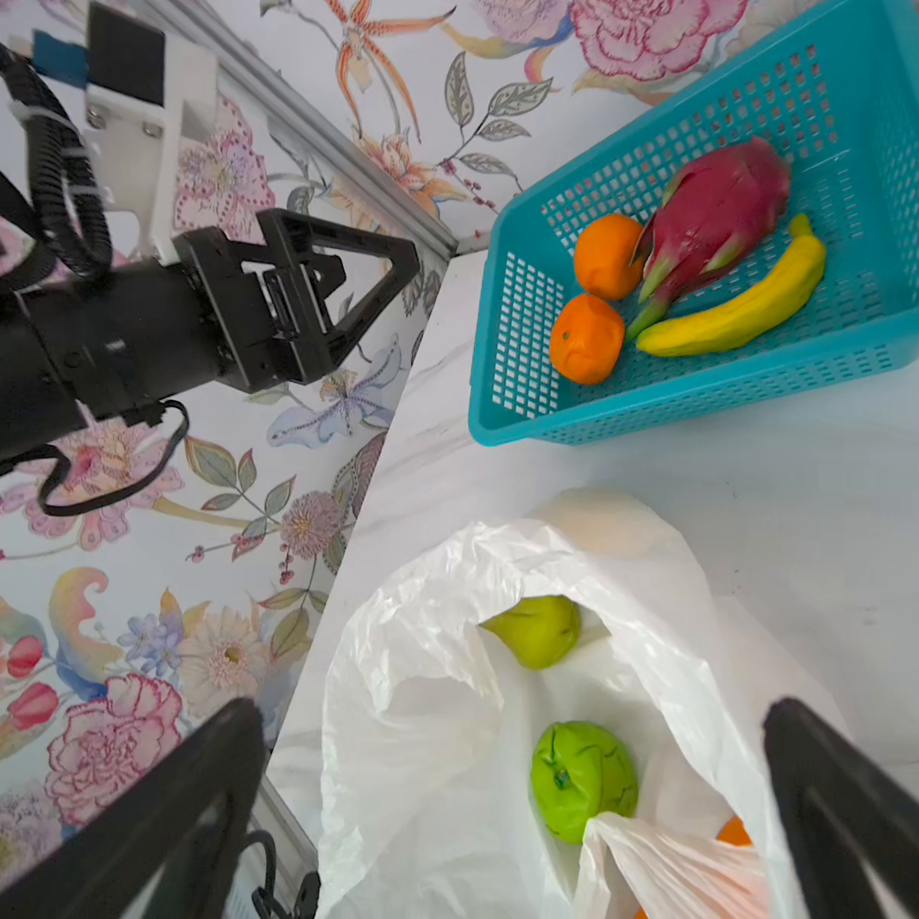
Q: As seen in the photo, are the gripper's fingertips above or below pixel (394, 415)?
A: below
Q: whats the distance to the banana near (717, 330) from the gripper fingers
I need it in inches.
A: approx. 15.0in
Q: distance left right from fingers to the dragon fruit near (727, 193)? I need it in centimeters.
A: 17.5cm right
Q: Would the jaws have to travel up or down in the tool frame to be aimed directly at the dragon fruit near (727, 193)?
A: up
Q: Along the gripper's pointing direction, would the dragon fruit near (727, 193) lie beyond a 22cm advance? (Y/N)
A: Y
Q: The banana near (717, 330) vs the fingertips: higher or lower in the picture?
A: higher
